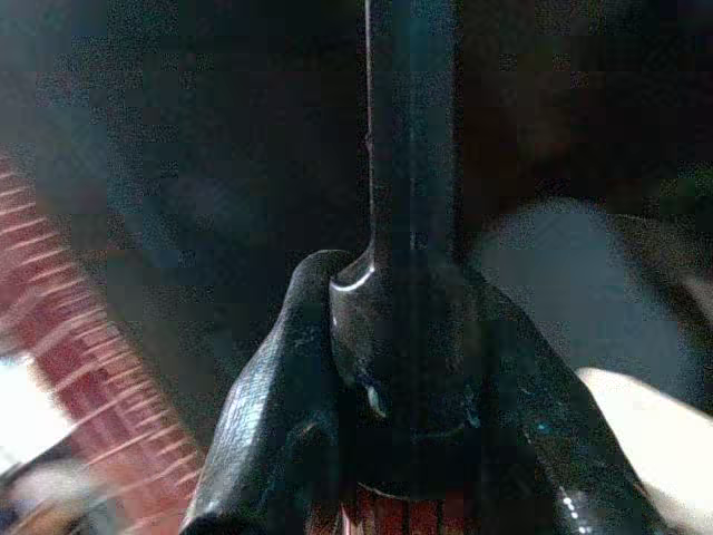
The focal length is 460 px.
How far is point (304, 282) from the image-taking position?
0.245 ft

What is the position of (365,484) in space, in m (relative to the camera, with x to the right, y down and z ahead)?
(0.001, 0.032, 0.067)

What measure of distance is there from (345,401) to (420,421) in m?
0.011

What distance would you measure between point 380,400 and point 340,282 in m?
0.017

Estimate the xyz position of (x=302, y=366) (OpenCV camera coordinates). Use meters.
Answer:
(-0.008, 0.014, 0.061)

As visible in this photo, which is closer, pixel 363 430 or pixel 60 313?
pixel 363 430

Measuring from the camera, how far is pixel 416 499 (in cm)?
6.5

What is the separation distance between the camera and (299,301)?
7.1 cm

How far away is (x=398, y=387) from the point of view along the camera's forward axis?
6.1cm

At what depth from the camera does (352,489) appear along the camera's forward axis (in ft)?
0.224

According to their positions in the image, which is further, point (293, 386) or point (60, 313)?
point (60, 313)

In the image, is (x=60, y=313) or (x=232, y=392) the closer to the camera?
(x=232, y=392)

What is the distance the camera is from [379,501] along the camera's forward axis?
2.63 inches

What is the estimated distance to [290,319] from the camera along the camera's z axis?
6.8cm

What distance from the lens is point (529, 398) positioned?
0.190 ft

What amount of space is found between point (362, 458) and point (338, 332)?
1.9cm

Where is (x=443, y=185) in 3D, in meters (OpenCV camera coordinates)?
(0.011, -0.010, 0.057)

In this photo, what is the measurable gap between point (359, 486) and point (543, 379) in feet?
0.102

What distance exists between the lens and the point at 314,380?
60 mm
